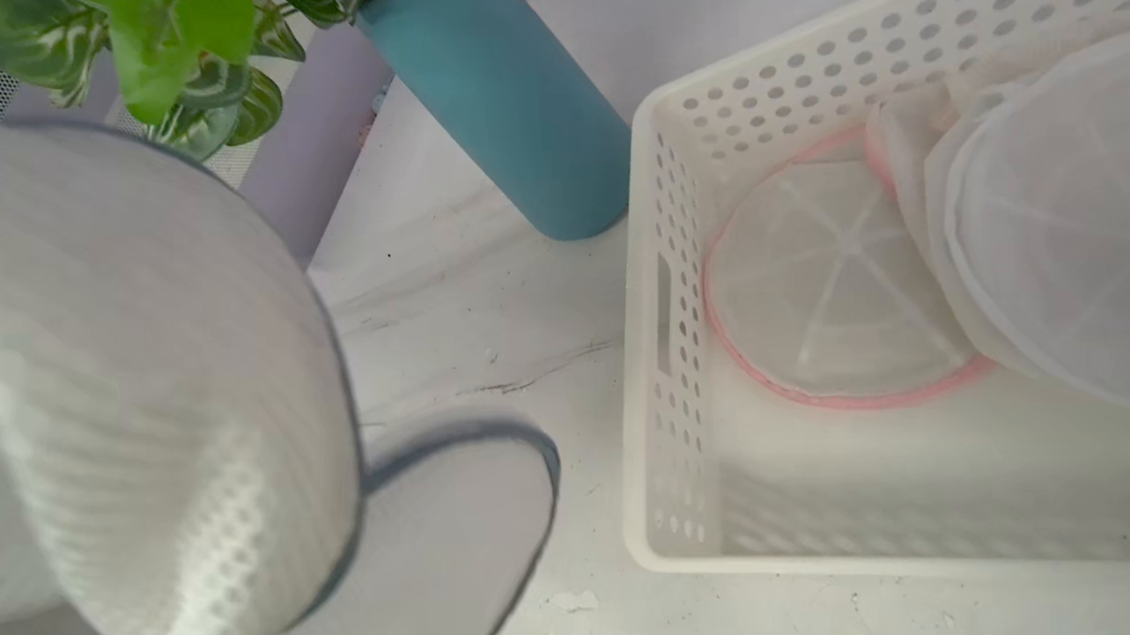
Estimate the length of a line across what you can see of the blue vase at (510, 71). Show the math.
True span: about 8.3 cm
Endpoints: (445, 130), (552, 35)
Apparent span = sqrt((552 - 445)^2 + (130 - 35)^2) = 143 px
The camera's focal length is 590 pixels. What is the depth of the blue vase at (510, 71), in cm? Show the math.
Distance from the camera = focal length * true span / apparent span = 590 * 8.3 / 143 = 34.2 cm
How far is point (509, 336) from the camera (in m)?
0.48
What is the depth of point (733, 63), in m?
0.33
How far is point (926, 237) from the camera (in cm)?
28.6
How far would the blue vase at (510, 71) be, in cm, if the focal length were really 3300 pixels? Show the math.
Distance from the camera = focal length * true span / apparent span = 3300 * 8.3 / 143 = 191.5 cm
